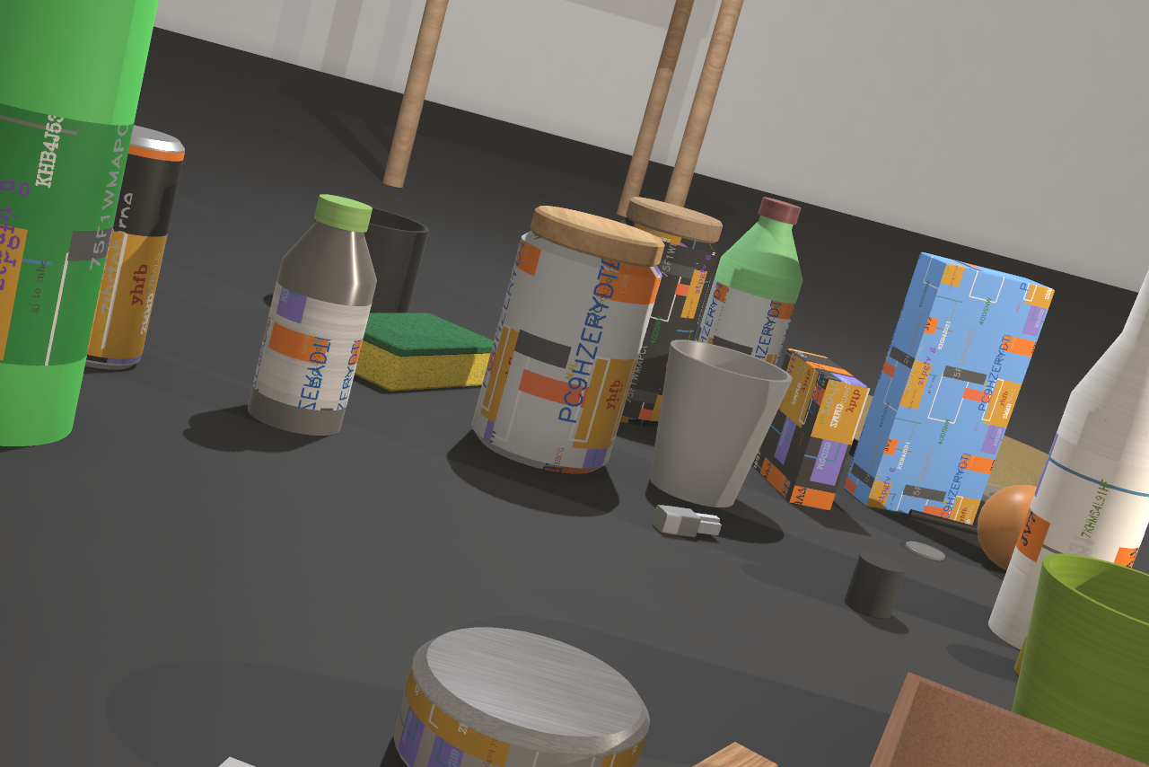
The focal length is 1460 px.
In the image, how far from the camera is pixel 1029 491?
0.921m

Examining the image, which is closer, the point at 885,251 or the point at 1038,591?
the point at 1038,591

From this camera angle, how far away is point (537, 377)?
0.857 metres

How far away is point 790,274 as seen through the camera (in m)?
1.096

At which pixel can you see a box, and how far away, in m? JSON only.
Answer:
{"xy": [811, 430], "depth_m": 0.940}

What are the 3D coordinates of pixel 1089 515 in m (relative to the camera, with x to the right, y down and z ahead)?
(0.271, 0.069, 0.768)

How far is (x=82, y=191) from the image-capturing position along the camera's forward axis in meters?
0.658

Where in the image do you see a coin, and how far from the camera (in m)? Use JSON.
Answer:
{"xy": [925, 551], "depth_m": 0.922}

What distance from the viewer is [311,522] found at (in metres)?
0.688

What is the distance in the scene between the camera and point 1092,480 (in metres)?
0.765

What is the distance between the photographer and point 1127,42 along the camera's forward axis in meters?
3.997

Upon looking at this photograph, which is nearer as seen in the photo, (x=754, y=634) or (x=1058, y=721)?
(x=1058, y=721)

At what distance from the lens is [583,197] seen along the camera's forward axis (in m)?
2.513

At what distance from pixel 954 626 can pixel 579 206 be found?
5.326 ft

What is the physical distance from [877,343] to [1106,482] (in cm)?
101.3

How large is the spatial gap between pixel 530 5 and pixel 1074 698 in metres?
3.438

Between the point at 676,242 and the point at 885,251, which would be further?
the point at 885,251

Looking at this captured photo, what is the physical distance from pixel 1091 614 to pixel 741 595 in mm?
214

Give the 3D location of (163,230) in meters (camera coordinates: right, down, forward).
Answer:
(-0.233, -0.087, 0.826)
